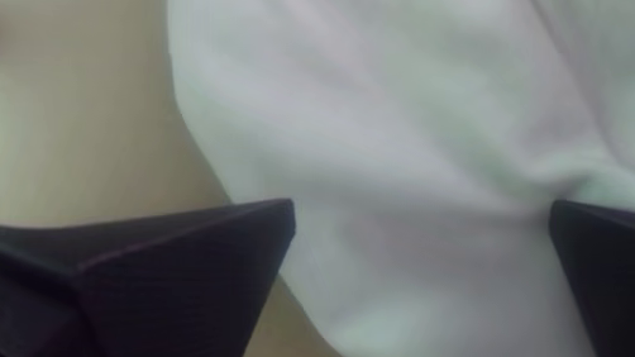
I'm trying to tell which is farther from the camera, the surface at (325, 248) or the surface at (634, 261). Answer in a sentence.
Seen from the camera, of the surface at (325, 248) and the surface at (634, 261) the further one is the surface at (325, 248).
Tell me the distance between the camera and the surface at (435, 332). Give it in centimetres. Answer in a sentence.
In this image, the depth of the surface at (435, 332) is roughly 10.4 cm.
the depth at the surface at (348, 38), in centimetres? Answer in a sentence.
From the lens, the surface at (348, 38) is about 10.6 cm away.
